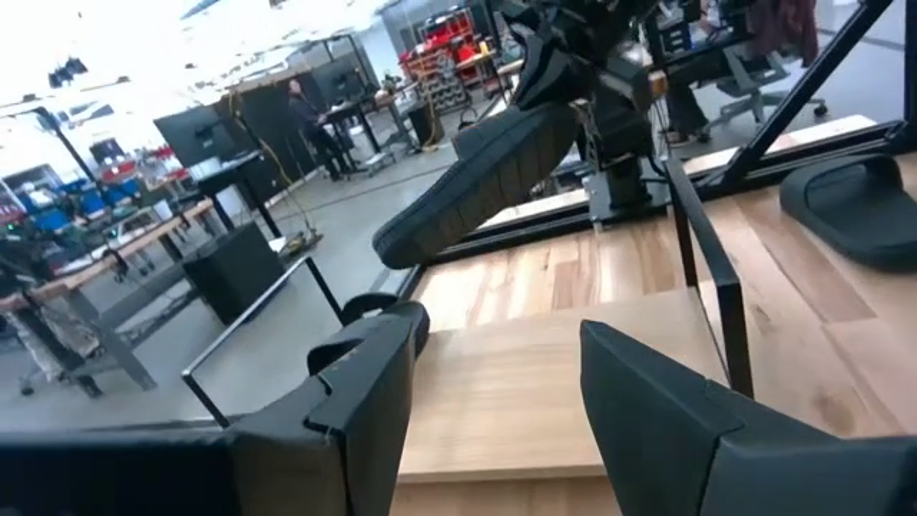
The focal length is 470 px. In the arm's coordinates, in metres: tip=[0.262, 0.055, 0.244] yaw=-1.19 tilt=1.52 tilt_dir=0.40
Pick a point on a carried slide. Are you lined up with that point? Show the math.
Carried slide: at (487, 171)
Going straight down, the gripper lands: below the image
Offset right in the image ~ 0.000 m
Offset up in the image ~ 0.332 m
Image right, in the arm's axes = (cos(yaw), sin(yaw)) = (cos(-1.19), sin(-1.19)) = (0.372, -0.928)
Image up, in the arm's axes = (-sin(yaw), cos(yaw)) = (0.928, 0.372)
Move = offset right * image right + offset up * image up = 0.000 * (0.372, -0.928) + 0.332 * (0.928, 0.372) = (0.308, 0.124) m
Goal = tip + move = (0.262, 0.055) + (0.308, 0.124) = (0.570, 0.179) m
Distance to move = sqrt(0.308**2 + 0.124**2) = 0.332 m
Lined up (within 0.02 m)? 0.332 >= 0.02, so no
